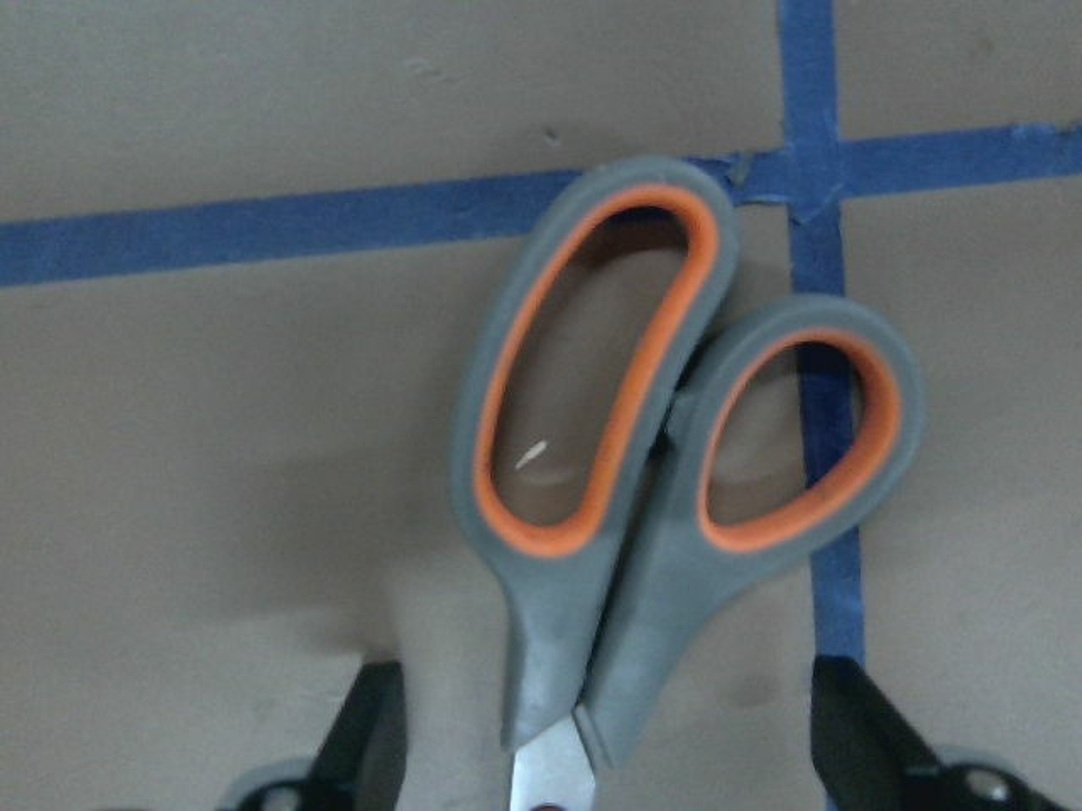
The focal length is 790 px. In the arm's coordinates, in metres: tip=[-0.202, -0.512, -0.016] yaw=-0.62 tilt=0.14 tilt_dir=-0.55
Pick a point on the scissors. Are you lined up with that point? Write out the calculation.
Scissors: at (644, 590)
Spot straight below the gripper: (602, 688)
Offset right in the picture ≈ 0.005 m
Offset up in the picture ≈ 0.026 m
Picture right, in the arm's axes = (cos(yaw), sin(yaw)) = (cos(-0.62), sin(-0.62)) = (0.814, -0.581)
Picture up, in the arm's axes = (-sin(yaw), cos(yaw)) = (0.581, 0.814)
Move = offset right × picture right + offset up × picture up = 0.005 × (0.814, -0.581) + 0.026 × (0.581, 0.814) = (0.019, 0.018) m
New position = tip + move = (-0.202, -0.512) + (0.019, 0.018) = (-0.183, -0.494) m
Length of the move = √(0.019² + 0.018²) = 0.026 m
Lined up (within 0.02 m)? 0.026 ≥ 0.02, so no
